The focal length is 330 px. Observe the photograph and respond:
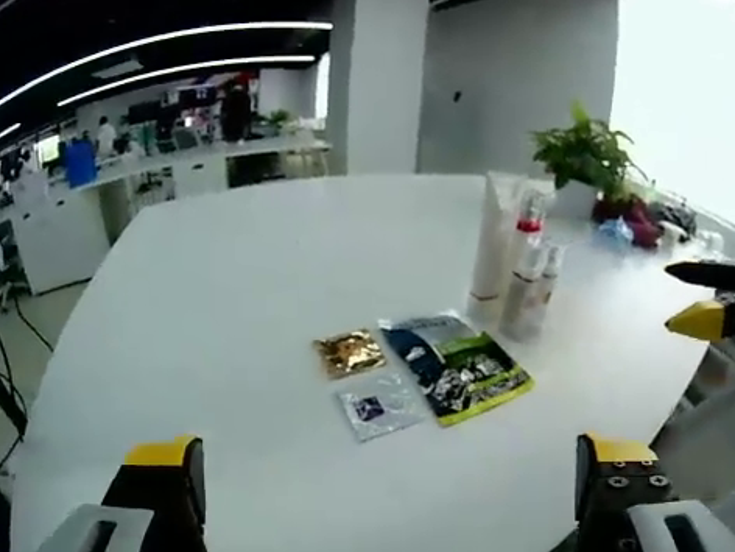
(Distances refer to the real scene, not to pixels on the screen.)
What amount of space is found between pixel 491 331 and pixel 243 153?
2.24 meters

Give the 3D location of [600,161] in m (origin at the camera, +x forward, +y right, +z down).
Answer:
(0.785, 0.708, -0.370)

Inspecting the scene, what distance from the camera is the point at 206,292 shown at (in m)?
0.45

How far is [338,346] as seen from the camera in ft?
1.17

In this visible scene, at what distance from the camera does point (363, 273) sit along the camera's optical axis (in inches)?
20.00

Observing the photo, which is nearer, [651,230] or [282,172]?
[651,230]

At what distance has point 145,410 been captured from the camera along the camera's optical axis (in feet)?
0.82

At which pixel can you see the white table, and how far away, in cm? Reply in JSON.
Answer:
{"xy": [256, 275], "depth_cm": 49.7}

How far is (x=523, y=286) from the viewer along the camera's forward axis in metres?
0.34

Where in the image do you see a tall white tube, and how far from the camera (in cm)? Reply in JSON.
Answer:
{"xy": [491, 236], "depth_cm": 35.5}

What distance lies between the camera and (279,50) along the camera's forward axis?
179.74 inches

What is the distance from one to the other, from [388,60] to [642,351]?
2.85m

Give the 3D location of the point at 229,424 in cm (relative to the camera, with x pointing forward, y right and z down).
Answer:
(25.3, -12.4, 12.9)

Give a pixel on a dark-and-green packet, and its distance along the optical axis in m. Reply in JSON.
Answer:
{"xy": [461, 365], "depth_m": 0.325}

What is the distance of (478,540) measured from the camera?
16.4 centimetres

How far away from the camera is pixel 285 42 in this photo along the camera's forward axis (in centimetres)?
450.7

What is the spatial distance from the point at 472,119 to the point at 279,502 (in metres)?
3.32

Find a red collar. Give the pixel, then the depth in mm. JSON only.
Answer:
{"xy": [530, 225], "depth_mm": 366}

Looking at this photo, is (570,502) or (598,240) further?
(598,240)

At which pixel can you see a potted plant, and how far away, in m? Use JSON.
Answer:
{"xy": [586, 158], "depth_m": 0.766}

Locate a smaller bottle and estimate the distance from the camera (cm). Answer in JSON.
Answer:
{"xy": [545, 284], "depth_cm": 34.9}

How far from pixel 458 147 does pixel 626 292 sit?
2960 mm

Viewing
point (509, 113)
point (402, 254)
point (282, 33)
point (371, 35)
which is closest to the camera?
point (402, 254)
